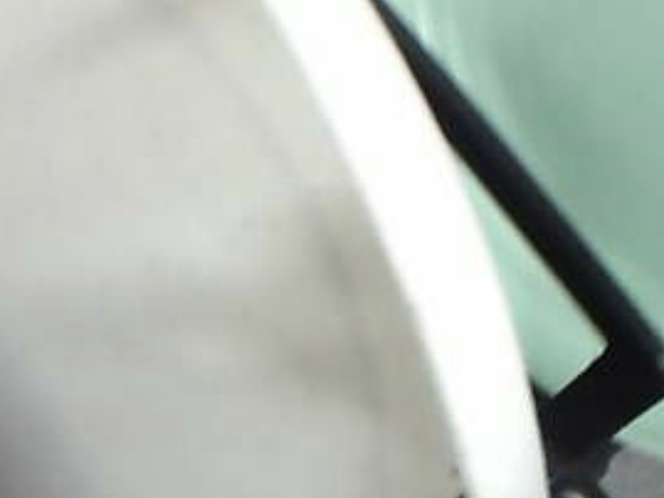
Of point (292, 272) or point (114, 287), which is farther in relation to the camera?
point (114, 287)

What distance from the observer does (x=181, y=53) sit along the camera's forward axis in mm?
147

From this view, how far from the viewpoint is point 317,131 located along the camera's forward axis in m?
0.135

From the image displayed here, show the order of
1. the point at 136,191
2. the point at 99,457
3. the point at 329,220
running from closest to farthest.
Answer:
the point at 329,220 < the point at 136,191 < the point at 99,457

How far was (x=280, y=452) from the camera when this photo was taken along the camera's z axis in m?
0.158

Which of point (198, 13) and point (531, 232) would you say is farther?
point (531, 232)

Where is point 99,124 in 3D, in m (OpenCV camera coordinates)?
(-0.031, -0.017, 0.163)

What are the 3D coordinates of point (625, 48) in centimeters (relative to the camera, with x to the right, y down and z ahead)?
(7.0, -4.8, 26.1)

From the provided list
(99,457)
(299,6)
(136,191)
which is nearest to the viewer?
(299,6)

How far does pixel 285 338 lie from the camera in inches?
5.93

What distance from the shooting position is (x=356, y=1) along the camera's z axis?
9.6 centimetres

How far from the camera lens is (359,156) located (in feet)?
0.298

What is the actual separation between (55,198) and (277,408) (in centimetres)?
4.9

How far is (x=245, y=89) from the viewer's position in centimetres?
14.1

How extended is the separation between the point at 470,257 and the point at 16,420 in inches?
5.10

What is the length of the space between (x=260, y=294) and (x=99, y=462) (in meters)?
0.054

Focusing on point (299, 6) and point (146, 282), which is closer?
point (299, 6)

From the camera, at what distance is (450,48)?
287mm

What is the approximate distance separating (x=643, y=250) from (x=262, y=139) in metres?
0.150

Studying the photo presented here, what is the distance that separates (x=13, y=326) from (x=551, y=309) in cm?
12.5

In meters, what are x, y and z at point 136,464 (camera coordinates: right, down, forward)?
(-0.029, 0.033, 0.182)

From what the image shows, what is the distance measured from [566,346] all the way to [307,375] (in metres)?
0.127

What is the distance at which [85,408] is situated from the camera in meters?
0.188
